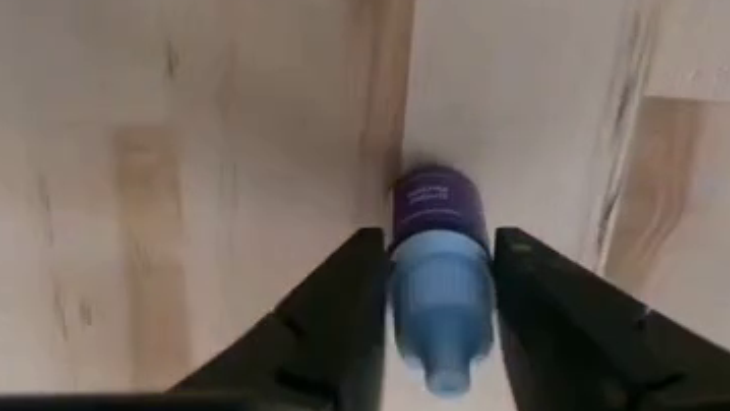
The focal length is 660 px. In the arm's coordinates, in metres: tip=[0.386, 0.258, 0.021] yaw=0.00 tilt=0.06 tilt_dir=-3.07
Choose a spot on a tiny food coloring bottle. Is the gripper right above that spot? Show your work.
Tiny food coloring bottle: pixel (434, 214)
Going straight down, the gripper lands at: (447, 253)
Error right in the image ≈ -0.003 m
Error up in the image ≈ 0.007 m
Image right, in the arm's axes = (cos(yaw), sin(yaw)) = (cos(0.00), sin(0.00)) = (1.000, 0.000)
Image up, in the arm's axes = (-sin(yaw), cos(yaw)) = (0.000, 1.000)
Move = error right × image right + error up × image up = -0.003 × (1.000, 0.000) + 0.007 × (0.000, 1.000) = (-0.003, 0.007) m
Target = tip + move = (0.386, 0.258) + (-0.003, 0.007) = (0.383, 0.265) m
Distance to move = √((-0.003)² + 0.007²) = 0.008 m
Lined up (within 0.02 m)? 0.008 < 0.02, so yes
